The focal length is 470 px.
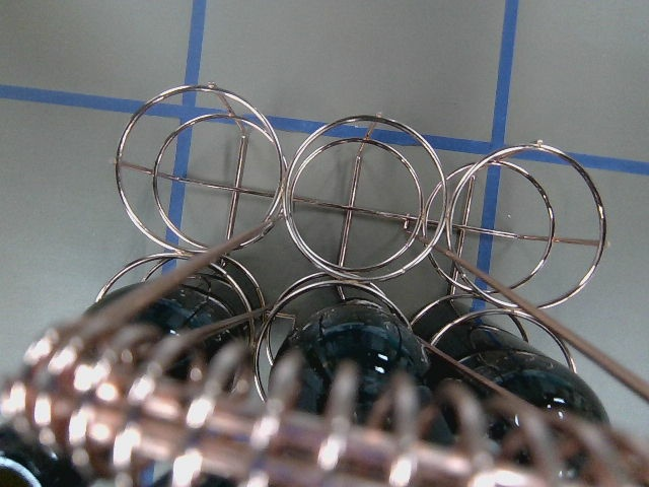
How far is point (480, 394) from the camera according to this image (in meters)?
0.207

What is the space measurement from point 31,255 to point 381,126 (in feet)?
0.921

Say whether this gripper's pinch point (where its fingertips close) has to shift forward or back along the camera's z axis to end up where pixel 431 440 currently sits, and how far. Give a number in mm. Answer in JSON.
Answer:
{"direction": "back", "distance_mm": 35}

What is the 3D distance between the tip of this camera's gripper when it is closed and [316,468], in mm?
51

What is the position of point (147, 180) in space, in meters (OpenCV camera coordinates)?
(-0.138, -0.045, 0.353)

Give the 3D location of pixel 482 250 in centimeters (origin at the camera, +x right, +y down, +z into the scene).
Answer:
(11.5, 0.7, 35.7)

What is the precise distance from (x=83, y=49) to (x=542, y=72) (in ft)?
1.134

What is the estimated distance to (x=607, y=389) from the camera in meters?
0.361

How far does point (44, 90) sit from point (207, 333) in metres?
0.264

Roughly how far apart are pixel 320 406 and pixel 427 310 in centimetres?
20.7

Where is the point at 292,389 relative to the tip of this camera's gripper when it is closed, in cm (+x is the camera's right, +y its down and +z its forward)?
(-2.4, -0.8, 0.6)

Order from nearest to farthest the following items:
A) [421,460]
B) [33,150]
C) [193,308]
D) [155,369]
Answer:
[421,460]
[155,369]
[193,308]
[33,150]

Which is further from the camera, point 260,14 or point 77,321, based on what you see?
point 260,14

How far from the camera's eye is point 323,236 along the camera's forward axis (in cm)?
35.6

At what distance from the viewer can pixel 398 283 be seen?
13.97 inches

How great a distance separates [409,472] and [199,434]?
53 mm

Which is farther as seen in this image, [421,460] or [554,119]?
[554,119]

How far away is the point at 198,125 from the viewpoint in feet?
1.155

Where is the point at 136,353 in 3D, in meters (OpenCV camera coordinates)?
(-0.064, 0.038, 0.156)

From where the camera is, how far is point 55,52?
0.348 metres

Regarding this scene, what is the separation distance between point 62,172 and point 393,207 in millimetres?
251

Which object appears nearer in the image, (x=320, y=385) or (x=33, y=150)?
(x=320, y=385)

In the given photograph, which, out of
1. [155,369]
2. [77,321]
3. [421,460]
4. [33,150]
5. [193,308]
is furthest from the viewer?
[33,150]

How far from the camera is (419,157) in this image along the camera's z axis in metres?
0.355

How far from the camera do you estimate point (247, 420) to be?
12.3 centimetres

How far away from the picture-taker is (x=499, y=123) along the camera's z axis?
1.167ft

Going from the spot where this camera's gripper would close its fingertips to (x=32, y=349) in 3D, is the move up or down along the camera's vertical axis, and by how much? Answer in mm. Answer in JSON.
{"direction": "down", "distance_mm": 22}
